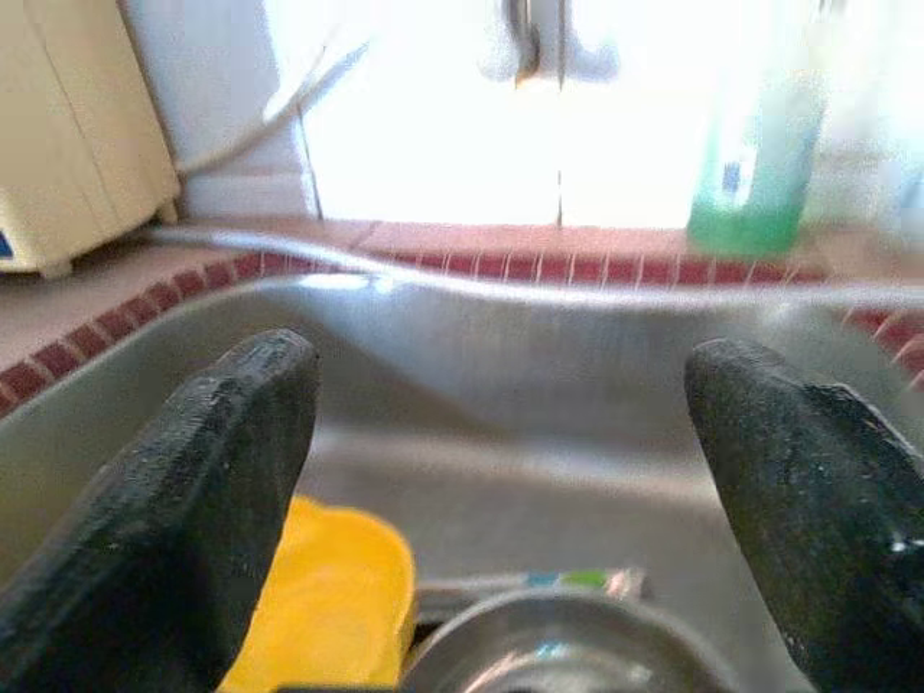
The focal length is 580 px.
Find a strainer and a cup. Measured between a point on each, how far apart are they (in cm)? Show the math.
Strainer: at (549, 651), depth ≈ 29.1 cm
Cup: at (325, 608), depth ≈ 27.9 cm
Gap in the image plane ≈ 11.5 cm
Depth gap = 29.1 − 27.9 = 1.2 cm
Straight-line distance = √(gap in the image plane² + depth gap²) = √(11.5² + 1.2²) = 11.6 cm
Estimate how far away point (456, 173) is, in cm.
41.6
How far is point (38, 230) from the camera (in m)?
0.344
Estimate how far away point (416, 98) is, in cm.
39.9
